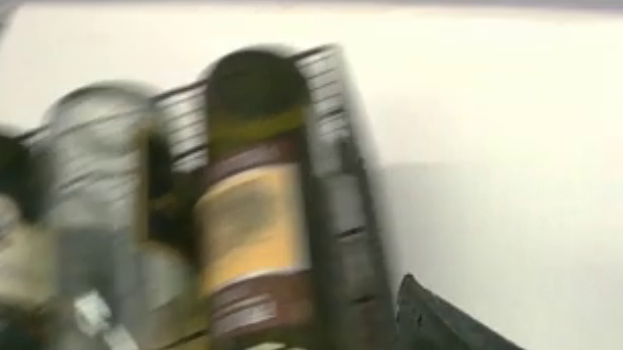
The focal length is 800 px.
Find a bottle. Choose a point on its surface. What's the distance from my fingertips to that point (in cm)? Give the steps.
Where the fingertips would meet: pixel (184, 311), depth ≈ 14.9 cm
Bottle: pixel (263, 220), depth ≈ 39.1 cm
Forward = object depth − fingertip depth = 39.1 − 14.9 = 24.2 cm
Right of the fingertips ≈ 2.9 cm
Down from the fingertips ≈ -1.2 cm
Total distance = √(forward² + right² + down²) = √(24.2² + 2.9² + (-1.2)²) = 24.4 cm
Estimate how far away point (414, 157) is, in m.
0.585
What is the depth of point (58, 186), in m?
0.464
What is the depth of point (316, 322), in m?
0.366
